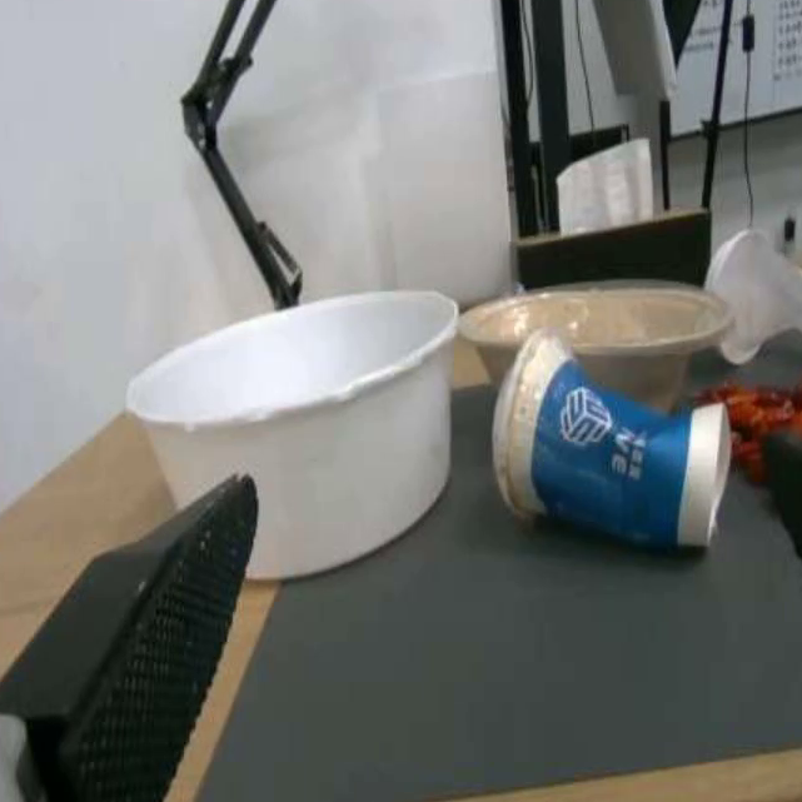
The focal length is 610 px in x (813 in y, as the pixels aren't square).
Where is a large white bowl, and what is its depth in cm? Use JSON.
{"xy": [318, 401], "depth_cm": 32.7}
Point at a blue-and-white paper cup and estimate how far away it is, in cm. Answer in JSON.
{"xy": [586, 457], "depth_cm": 32.4}
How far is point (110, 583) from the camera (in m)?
0.09
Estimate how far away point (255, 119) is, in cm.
79.1
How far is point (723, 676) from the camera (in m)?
0.26
